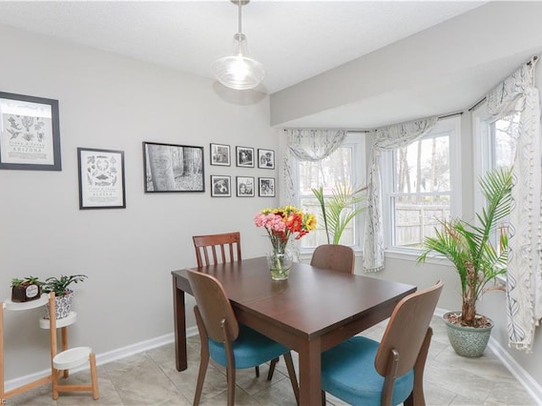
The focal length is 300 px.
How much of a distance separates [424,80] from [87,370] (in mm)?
3519

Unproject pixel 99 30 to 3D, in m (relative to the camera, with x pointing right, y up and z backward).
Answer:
(-1.29, 1.30, -2.30)

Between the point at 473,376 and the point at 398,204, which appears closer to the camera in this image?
the point at 473,376

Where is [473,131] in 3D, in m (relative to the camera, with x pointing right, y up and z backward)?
(2.01, 0.71, -2.93)

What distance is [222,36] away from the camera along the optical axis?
93.7 inches

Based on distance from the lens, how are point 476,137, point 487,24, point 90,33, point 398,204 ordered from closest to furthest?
1. point 487,24
2. point 90,33
3. point 476,137
4. point 398,204

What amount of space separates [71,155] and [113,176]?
13.2 inches

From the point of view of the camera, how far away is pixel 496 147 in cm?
270

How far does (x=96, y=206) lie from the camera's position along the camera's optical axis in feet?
8.36

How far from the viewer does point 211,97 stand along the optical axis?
10.6ft

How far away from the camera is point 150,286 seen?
112 inches

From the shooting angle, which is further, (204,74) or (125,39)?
(204,74)

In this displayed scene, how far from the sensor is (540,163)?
1840 mm

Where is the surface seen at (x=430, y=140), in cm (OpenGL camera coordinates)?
(186, 73, -344)

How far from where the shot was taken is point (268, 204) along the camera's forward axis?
3.71 m

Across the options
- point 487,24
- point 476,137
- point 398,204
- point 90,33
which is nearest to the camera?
point 487,24

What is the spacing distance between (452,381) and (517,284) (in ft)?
2.72

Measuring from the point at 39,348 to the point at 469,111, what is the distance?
4.33m

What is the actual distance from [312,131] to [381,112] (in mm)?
972

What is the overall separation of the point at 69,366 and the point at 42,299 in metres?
0.47

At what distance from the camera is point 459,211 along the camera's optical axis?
124 inches

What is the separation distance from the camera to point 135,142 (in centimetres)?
275
